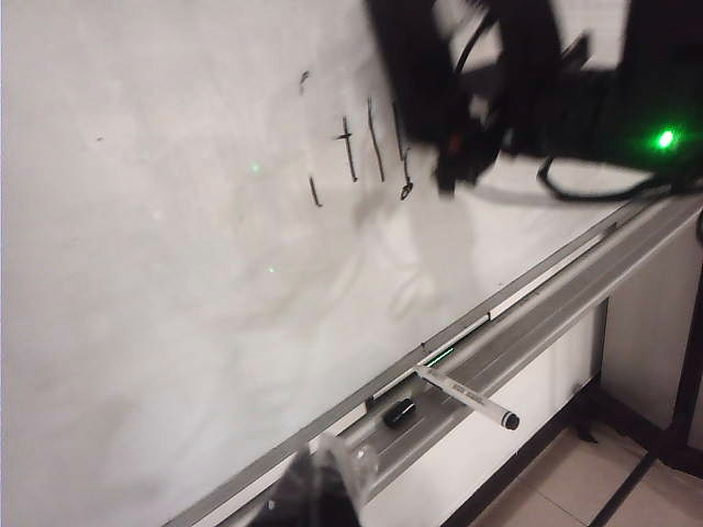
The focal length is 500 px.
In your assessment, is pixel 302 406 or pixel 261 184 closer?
pixel 261 184

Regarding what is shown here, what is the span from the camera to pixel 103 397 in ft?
1.055

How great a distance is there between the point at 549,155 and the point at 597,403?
157.1cm

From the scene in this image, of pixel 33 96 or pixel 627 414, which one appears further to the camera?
pixel 627 414

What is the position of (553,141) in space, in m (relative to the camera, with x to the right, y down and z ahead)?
(0.117, -0.075, 0.304)

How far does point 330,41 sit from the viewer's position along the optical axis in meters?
0.341

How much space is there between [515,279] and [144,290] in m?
0.447

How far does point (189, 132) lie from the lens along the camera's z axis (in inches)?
11.79

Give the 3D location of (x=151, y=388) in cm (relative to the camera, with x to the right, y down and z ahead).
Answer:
(-14.3, 8.4, 34.2)

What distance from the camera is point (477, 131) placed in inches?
12.77

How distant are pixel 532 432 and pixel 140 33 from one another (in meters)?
1.580

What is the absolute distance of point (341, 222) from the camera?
40.1 centimetres

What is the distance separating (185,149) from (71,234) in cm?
7.9

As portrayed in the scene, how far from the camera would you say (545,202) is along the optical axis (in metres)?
0.600

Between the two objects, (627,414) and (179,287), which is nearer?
(179,287)

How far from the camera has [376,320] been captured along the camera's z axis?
18.59 inches

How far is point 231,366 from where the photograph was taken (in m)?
0.379

